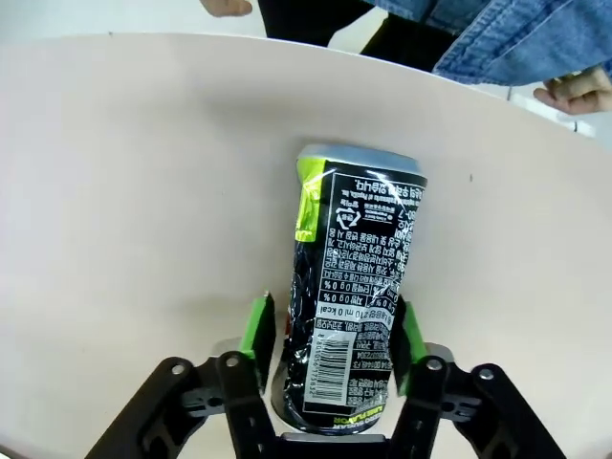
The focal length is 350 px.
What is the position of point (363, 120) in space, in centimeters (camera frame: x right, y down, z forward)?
(2.6, -5.2, 15.0)

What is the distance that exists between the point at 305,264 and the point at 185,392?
2.30 inches

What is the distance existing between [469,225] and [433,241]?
0.071 feet

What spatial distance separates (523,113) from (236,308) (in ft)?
0.598

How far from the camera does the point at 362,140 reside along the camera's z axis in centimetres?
15.2

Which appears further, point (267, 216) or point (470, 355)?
point (470, 355)

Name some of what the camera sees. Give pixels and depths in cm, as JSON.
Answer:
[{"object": "dented can", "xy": [354, 286], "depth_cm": 11.8}]

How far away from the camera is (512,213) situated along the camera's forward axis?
16.4 centimetres

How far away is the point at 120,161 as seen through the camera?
14.5 cm

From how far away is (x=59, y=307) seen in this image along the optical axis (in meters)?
0.154

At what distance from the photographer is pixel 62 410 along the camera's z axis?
0.166 meters

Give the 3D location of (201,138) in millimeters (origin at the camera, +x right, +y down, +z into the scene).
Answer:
(-47, -43, 146)

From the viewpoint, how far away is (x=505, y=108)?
0.154 metres

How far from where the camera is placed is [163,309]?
0.521ft

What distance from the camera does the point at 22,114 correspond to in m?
0.134

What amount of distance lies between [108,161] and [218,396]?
117 mm

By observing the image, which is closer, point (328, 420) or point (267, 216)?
point (328, 420)

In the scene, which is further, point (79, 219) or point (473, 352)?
point (473, 352)
